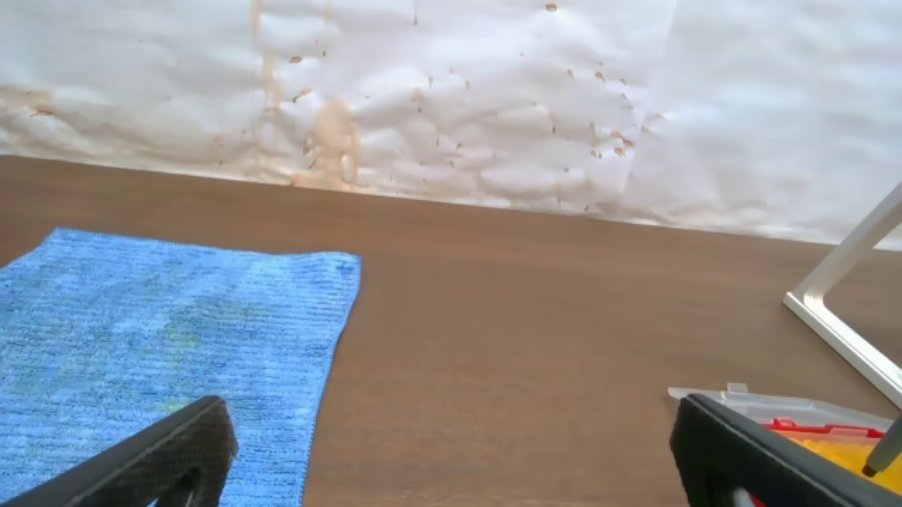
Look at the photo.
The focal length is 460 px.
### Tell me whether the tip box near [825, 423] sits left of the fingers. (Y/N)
N

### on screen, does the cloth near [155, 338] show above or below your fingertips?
Above

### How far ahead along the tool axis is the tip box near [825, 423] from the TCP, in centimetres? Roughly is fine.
20 centimetres

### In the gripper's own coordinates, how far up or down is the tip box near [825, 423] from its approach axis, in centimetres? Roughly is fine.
Down by 19 centimetres

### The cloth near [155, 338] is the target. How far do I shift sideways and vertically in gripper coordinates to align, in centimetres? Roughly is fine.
Left by 22 centimetres, down by 13 centimetres

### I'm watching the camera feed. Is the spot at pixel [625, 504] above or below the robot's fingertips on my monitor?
Below

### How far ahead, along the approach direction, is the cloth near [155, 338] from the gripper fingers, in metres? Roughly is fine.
0.19 metres

